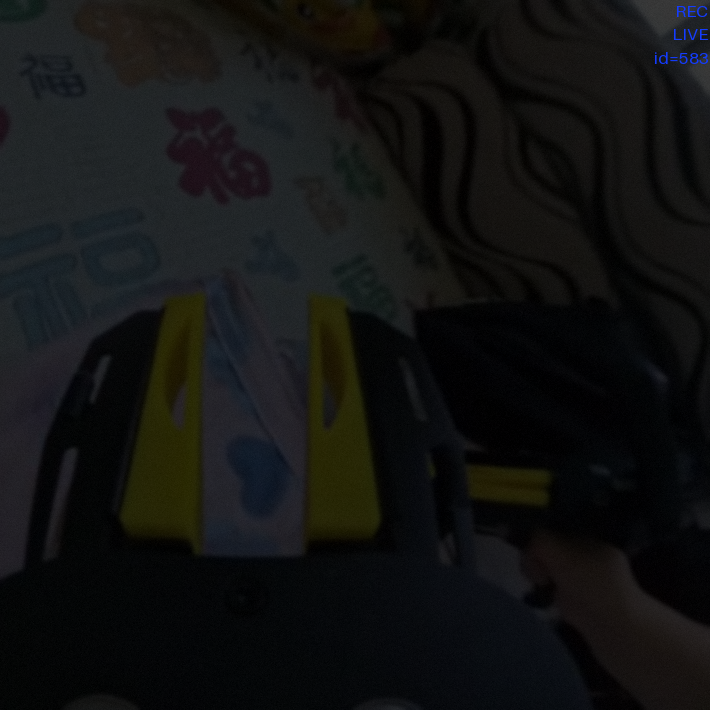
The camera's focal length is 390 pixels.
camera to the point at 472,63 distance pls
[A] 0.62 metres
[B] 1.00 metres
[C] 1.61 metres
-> [A]
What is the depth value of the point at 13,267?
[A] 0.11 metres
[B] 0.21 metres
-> [B]
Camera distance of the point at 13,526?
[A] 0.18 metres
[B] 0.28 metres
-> [A]
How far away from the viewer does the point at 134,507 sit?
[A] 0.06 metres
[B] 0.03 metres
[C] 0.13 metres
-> [A]
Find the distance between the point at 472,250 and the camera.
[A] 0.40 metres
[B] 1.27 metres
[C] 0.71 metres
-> [C]
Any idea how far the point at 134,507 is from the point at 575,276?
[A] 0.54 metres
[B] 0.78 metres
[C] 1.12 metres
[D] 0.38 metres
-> [B]
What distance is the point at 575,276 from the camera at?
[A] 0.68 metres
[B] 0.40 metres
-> [A]
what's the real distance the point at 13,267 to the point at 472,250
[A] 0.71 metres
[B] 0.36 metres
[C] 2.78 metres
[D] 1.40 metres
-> [A]
